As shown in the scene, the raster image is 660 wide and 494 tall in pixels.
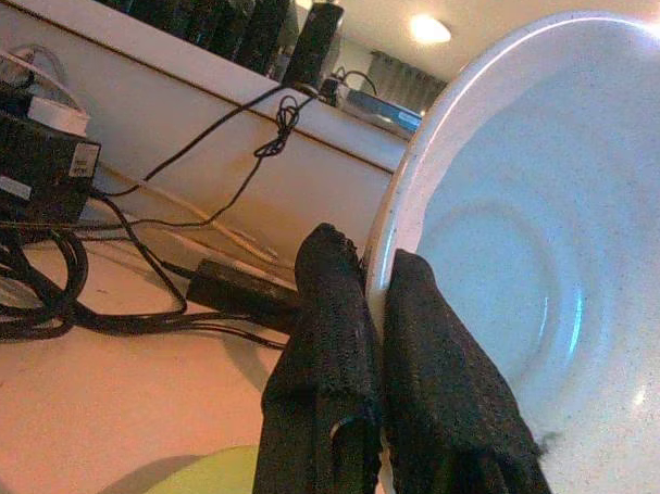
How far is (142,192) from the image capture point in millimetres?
488

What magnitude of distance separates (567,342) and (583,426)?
29 millimetres

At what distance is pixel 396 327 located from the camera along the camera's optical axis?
7.2 cm

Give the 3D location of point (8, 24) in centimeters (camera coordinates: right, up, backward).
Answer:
(-34.8, 24.2, -47.7)

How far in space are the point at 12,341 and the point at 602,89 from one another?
0.34 meters

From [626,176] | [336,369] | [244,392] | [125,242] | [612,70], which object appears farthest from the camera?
[125,242]

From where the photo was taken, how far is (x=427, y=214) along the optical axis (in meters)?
0.13

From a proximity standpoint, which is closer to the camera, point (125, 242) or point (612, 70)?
point (612, 70)

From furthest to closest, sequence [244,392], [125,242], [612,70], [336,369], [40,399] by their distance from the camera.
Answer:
[125,242], [244,392], [40,399], [612,70], [336,369]

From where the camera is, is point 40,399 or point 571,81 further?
point 40,399

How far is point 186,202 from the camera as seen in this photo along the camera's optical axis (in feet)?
1.61

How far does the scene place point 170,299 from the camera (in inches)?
16.94

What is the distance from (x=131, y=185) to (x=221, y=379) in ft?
0.85

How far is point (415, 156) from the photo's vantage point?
0.08 meters

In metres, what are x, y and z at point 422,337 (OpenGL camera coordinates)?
(0.014, -0.014, -0.068)

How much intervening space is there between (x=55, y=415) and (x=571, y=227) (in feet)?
0.89

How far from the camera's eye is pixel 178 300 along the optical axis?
1.427 feet

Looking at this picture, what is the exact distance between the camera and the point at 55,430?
9.21 inches

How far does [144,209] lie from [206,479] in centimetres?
34.0

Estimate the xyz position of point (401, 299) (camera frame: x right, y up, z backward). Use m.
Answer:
(0.012, -0.009, -0.075)

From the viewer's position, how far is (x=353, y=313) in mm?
70

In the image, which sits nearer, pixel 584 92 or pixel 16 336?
pixel 584 92

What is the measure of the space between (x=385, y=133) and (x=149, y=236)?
0.923 feet
